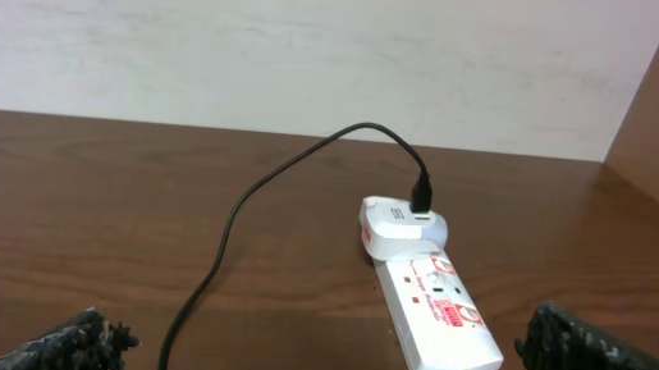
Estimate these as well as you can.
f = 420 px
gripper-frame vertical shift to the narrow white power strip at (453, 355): down: 13.9 cm
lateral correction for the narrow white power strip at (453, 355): right
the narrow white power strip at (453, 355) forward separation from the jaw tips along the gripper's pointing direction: 13.7 cm
